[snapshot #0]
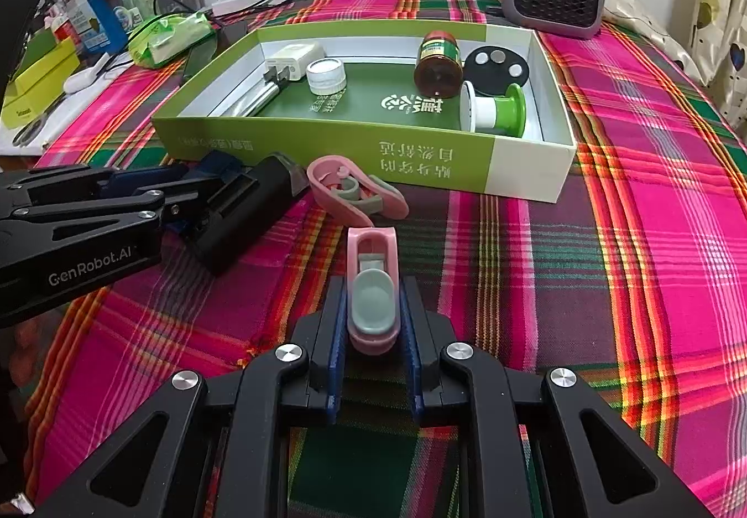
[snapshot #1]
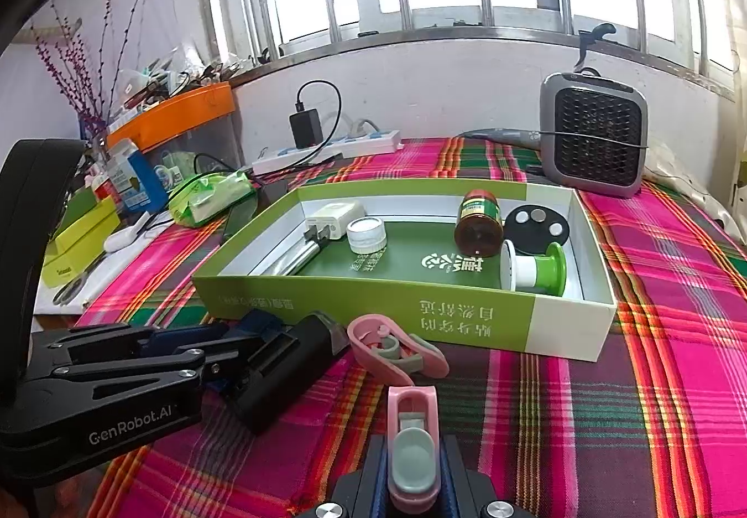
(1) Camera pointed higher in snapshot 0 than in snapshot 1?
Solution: no
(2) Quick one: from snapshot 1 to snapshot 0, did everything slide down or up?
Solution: up
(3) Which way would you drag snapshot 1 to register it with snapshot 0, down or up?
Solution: up
